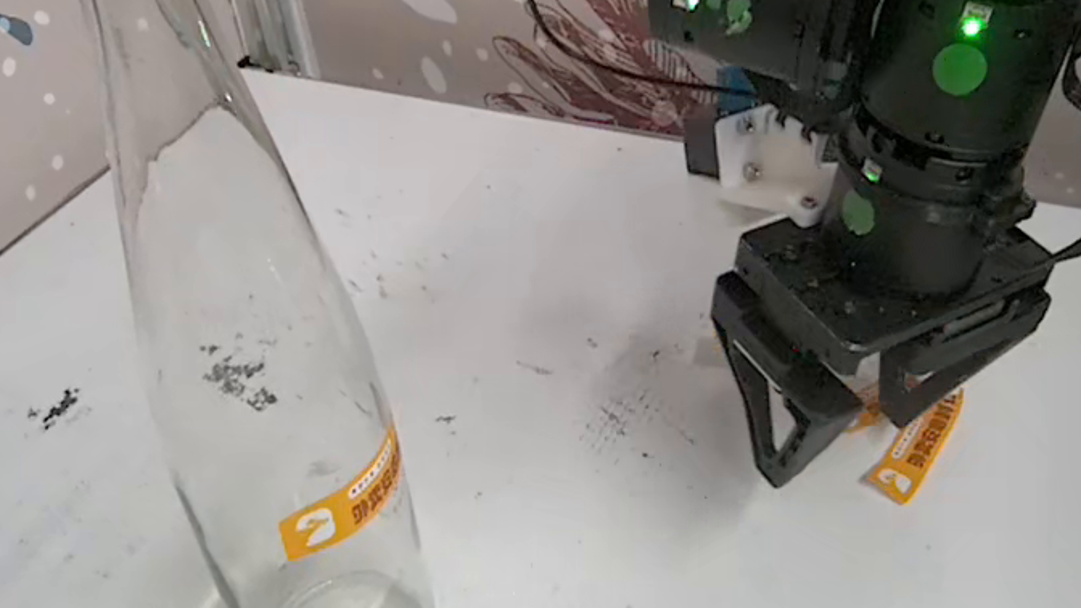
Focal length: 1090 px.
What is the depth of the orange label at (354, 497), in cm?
34.2
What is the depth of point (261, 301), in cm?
31.4
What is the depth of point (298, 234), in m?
0.32
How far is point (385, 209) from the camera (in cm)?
68.4
